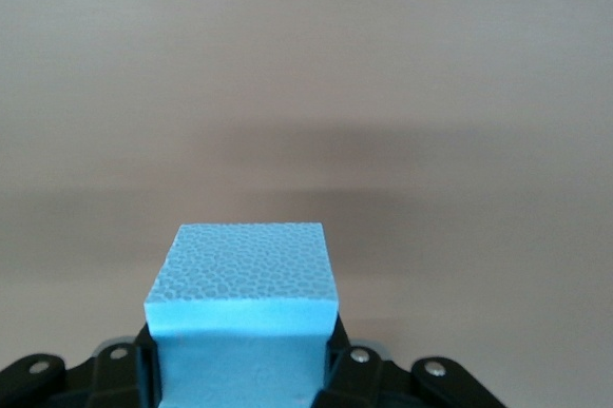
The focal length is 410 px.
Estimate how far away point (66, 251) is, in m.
0.327
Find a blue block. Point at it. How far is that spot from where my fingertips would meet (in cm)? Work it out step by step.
Where the fingertips would meet: pixel (251, 317), depth ≈ 16.4 cm
Blue block: pixel (241, 305), depth ≈ 12.2 cm
Forward = object depth − fingertip depth = 12.2 − 16.4 = -4.2 cm
Right of the fingertips ≈ 0.0 cm
Down from the fingertips ≈ -1.9 cm
Straight-line distance = √(forward² + right² + down²) = √((-4.2)² + 0.0² + (-1.9)²) = 4.6 cm
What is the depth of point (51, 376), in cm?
10.6
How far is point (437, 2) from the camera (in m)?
0.302
